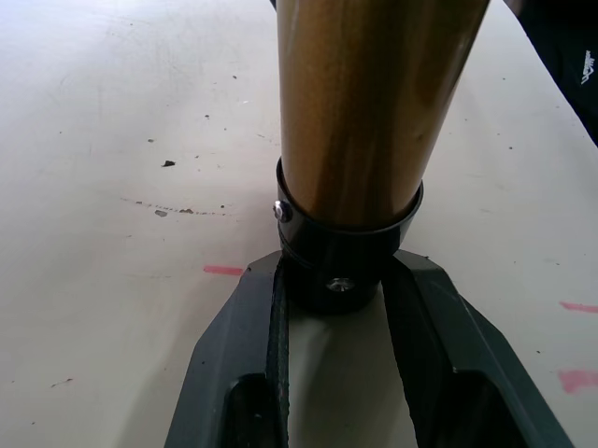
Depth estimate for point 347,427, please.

8.1cm.

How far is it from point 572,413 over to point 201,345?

8.9cm.

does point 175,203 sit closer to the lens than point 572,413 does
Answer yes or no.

No.

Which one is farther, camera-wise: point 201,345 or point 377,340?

Point 377,340.

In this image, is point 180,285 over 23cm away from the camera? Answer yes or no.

No.

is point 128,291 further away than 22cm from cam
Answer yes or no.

No.

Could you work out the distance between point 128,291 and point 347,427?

6.5cm.

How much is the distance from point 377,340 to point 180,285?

5.4cm.

